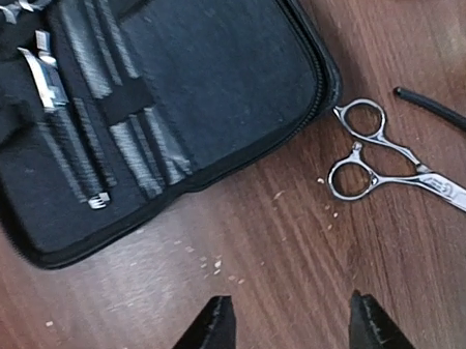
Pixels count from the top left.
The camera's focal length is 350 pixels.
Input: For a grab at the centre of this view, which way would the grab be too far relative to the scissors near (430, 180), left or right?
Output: Left.
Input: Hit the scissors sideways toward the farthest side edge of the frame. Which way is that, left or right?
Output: Left.
